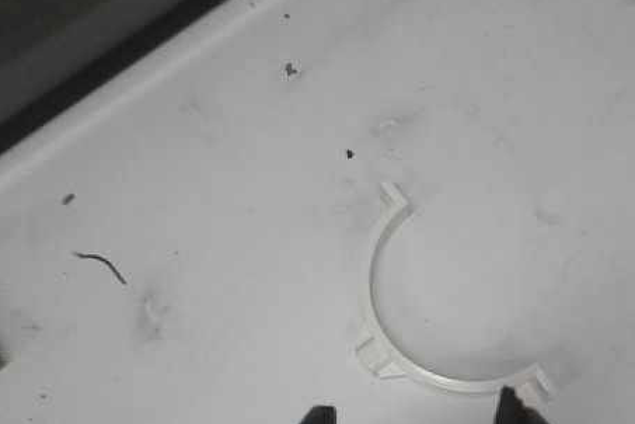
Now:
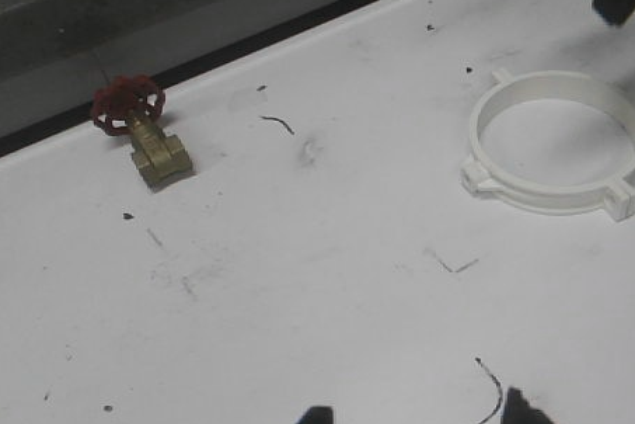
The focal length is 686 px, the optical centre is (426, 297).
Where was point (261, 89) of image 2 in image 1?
[68, 201]
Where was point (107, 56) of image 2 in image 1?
out of view
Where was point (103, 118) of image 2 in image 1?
out of view
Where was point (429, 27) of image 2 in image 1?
[290, 68]
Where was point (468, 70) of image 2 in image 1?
[349, 155]
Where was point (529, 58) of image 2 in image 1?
[428, 127]
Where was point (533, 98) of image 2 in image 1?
[436, 204]
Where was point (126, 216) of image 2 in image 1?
out of view
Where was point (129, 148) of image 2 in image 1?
out of view
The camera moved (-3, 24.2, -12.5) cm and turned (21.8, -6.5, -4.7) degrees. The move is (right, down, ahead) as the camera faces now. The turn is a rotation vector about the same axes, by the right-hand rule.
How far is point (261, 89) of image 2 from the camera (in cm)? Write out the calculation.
In image 1: (68, 201)
Lens distortion: small
With the camera's turn undone = (68, 201) rotated by (-21.8, 6.5, 4.7) degrees = (157, 439)
Parallax in y = 439 - 89 = 350 px
Pixels from centre = 439 - 297 = 142 px
Depth = (focal length * move down - pixels from centre * move ahead) / parallax = (686 * 24.2 - 142 * (-12.5)) / 350 = (16601.2 - (-1775)) / 350 = 18376.2 / 350 = 52.5 cm
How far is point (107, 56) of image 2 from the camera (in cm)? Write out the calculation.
In image 1: out of view, so can't triangulate
Depth ~ 50.1 cm
